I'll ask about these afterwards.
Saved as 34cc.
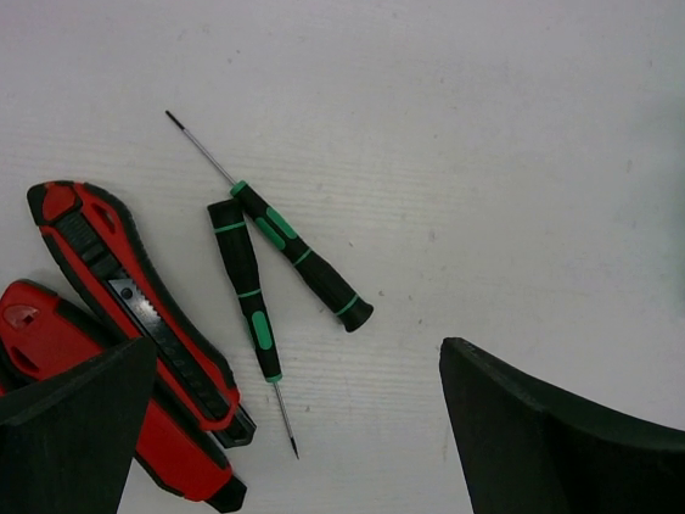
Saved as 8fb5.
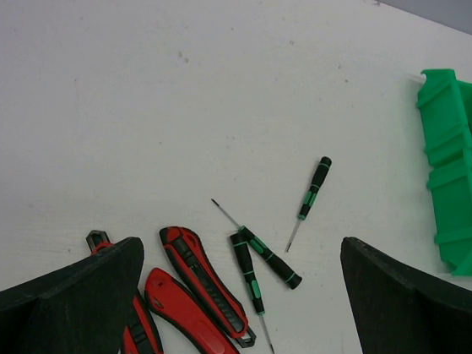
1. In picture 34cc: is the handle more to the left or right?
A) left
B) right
A
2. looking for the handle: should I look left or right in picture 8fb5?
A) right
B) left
A
